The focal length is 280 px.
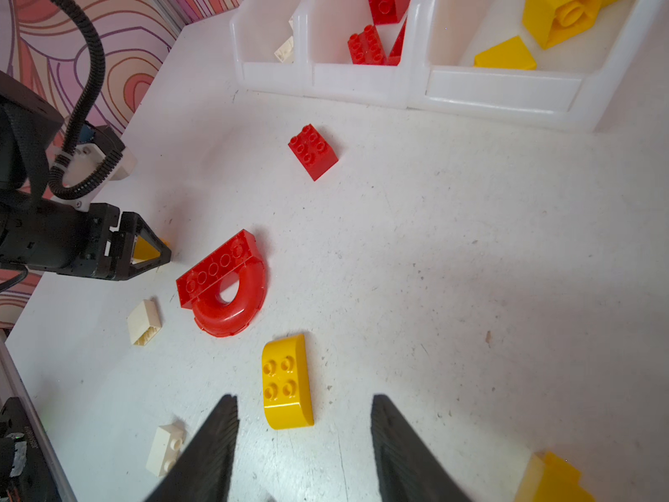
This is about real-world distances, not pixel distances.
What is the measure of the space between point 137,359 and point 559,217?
416 millimetres

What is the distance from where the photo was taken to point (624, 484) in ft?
0.508

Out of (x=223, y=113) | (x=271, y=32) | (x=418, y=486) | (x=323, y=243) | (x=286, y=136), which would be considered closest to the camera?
(x=418, y=486)

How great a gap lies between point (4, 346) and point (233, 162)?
0.530 metres

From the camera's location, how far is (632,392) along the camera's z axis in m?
0.165

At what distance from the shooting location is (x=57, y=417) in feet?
1.054

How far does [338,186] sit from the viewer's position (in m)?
0.284

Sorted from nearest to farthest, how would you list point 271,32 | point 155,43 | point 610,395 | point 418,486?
point 418,486
point 610,395
point 271,32
point 155,43

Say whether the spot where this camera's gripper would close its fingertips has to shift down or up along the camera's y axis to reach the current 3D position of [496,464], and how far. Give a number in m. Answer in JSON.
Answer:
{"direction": "down", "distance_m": 0.063}

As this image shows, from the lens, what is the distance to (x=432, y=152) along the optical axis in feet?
0.846

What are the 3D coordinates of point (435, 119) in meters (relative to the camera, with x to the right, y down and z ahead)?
(0.090, -0.112, 0.269)

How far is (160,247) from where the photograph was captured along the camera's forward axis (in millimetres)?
323

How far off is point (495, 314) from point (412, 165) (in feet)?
0.434

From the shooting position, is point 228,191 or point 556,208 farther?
point 228,191

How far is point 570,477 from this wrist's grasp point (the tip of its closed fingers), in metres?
0.133

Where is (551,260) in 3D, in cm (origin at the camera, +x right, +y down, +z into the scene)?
(13.8, 0.6, 19.8)

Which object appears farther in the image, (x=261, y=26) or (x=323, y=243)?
(x=261, y=26)

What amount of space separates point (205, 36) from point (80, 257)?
0.509 m

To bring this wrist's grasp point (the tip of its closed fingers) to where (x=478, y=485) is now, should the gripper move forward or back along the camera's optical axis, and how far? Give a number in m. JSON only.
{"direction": "forward", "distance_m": 0.076}

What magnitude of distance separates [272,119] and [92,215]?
232 millimetres

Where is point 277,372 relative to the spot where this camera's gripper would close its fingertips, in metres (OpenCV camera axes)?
(-0.035, 0.039, 0.123)

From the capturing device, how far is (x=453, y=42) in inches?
9.82

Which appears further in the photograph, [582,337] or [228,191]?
[228,191]

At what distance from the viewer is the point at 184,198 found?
14.96 inches

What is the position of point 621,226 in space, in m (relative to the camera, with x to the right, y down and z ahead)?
(0.172, -0.014, 0.193)

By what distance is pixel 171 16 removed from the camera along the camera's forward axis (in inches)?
24.23

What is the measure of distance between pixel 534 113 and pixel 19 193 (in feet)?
1.239
